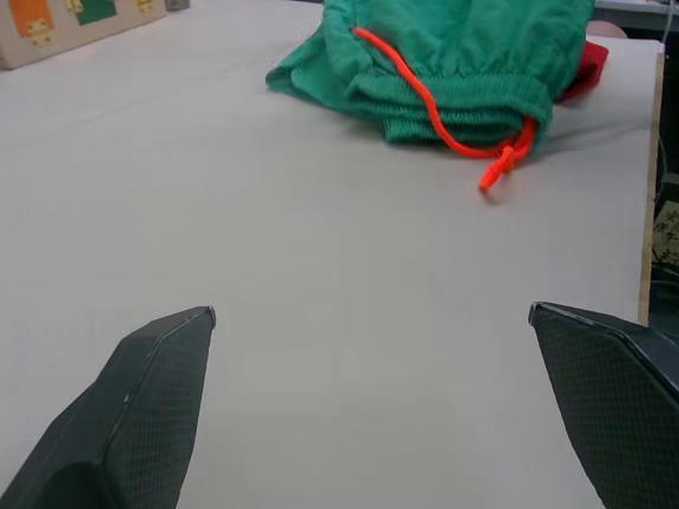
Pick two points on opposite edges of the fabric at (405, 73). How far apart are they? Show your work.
Physical size ≈ 25.0 cm
Edges: (269, 73), (575, 73)
Size in pixels = 575 - 269 = 306 px
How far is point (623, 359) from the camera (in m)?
0.071
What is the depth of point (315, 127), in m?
0.366
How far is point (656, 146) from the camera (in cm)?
34.4
